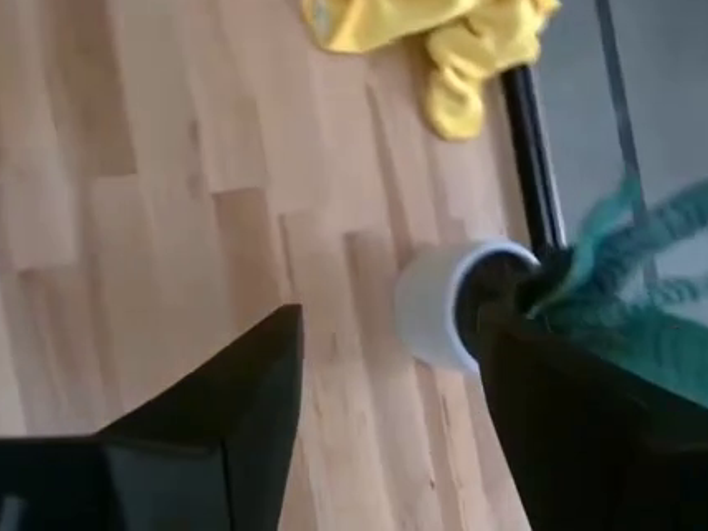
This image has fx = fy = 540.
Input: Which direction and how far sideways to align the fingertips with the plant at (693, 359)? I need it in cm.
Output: 18.8 centimeters to the right.
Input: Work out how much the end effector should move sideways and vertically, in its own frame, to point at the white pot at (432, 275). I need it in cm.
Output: 5.1 centimeters to the right; 10.8 centimeters down.
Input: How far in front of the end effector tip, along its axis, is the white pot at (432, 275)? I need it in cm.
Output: 25.6 centimeters.
